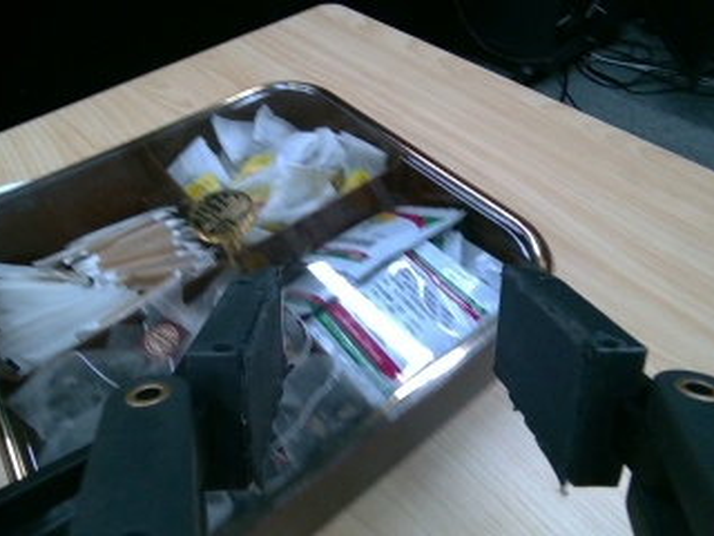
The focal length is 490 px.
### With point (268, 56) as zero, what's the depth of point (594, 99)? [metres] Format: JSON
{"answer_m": 1.113}

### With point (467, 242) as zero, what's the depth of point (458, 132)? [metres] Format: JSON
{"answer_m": 0.137}

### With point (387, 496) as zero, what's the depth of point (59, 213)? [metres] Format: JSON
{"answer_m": 0.075}

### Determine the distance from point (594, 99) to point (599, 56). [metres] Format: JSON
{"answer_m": 0.239}

